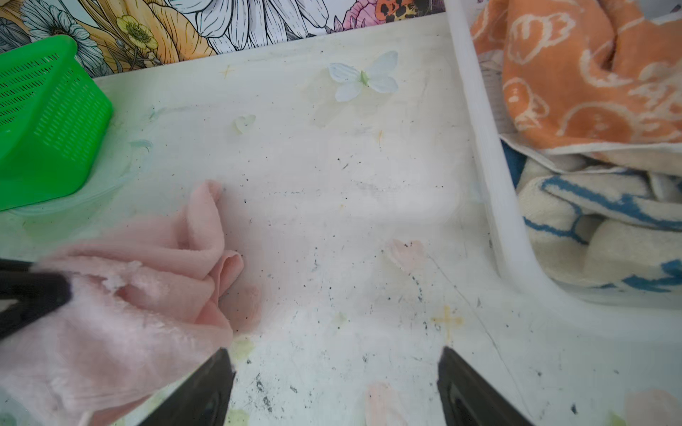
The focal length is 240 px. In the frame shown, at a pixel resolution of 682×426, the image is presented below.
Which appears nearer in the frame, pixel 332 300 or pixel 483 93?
pixel 483 93

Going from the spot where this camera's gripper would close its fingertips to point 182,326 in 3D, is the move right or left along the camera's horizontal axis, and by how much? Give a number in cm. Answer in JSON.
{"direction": "left", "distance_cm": 9.7}

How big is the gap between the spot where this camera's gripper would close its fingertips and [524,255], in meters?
0.11

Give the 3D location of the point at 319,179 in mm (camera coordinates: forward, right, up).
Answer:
(295, -19, 53)

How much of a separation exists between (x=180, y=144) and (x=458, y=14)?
1.275 ft

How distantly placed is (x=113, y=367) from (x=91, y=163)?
419 millimetres

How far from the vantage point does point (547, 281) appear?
0.380ft

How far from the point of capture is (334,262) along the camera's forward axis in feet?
0.82

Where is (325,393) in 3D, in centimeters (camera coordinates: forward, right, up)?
(20.9, -0.7, -13.8)

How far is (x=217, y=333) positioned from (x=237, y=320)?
0.257 feet

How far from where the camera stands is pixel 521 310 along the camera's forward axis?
202 mm

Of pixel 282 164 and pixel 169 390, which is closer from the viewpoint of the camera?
pixel 169 390

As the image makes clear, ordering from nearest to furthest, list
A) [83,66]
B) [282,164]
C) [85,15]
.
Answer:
[282,164], [85,15], [83,66]

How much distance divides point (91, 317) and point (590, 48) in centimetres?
35.7

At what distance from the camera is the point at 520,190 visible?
0.629 ft

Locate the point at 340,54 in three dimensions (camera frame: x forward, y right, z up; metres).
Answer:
(0.378, 0.009, 0.254)

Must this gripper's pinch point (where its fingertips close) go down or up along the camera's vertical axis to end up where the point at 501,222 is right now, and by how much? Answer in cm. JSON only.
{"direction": "up", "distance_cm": 5.2}

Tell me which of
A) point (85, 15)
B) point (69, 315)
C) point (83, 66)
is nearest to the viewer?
point (69, 315)

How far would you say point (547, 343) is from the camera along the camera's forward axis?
0.19 metres

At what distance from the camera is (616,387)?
0.17 meters

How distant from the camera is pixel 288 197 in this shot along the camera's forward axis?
0.966 ft

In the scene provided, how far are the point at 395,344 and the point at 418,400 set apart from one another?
4.2 cm

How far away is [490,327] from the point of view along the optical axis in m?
0.20

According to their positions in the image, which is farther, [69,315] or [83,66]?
[83,66]

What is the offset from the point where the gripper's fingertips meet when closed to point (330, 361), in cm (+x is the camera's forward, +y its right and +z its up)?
(12.3, -0.2, -6.6)

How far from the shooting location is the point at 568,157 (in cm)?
19.7

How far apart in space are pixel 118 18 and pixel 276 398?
65.7 cm
